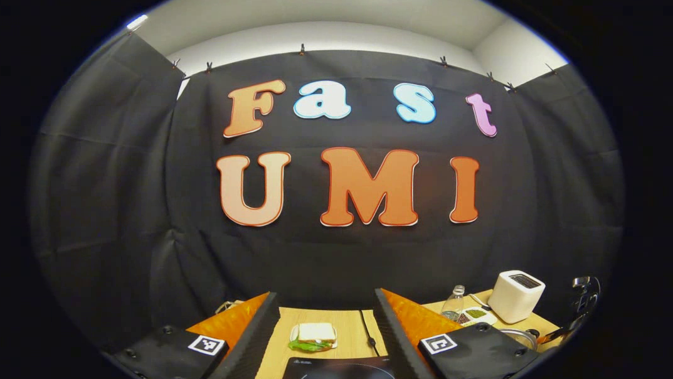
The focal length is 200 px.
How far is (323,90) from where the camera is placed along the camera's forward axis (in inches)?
32.28

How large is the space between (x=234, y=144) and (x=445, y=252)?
1063 millimetres

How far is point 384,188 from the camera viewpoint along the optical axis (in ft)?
2.419

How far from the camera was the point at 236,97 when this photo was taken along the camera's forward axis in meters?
0.837

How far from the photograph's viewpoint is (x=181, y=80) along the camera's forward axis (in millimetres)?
782

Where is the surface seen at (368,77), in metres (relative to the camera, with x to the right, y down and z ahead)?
(0.163, -0.614, 0.820)

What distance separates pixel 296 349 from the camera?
378 mm

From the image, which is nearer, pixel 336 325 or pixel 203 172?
pixel 336 325

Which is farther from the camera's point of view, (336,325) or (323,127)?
(323,127)

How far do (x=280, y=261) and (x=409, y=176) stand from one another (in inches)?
25.07

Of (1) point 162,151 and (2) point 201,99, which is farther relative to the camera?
(2) point 201,99

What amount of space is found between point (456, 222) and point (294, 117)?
0.856 metres

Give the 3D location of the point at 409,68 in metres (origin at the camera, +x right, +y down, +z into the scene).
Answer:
(0.398, -0.731, 0.823)

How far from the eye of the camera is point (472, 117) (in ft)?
2.525

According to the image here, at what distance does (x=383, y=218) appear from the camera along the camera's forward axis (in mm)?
731

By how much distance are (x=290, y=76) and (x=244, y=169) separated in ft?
1.889

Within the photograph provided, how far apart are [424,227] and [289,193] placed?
55.6 cm

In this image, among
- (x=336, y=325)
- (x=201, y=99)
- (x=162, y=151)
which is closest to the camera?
(x=336, y=325)

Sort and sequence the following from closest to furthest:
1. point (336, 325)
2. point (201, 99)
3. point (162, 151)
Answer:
point (336, 325)
point (162, 151)
point (201, 99)

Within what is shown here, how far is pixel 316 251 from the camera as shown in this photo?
0.736 meters

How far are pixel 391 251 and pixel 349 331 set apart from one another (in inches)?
14.98

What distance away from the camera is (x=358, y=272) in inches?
28.61

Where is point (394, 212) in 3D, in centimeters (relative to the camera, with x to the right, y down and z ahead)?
(22.2, 9.5, 73.2)
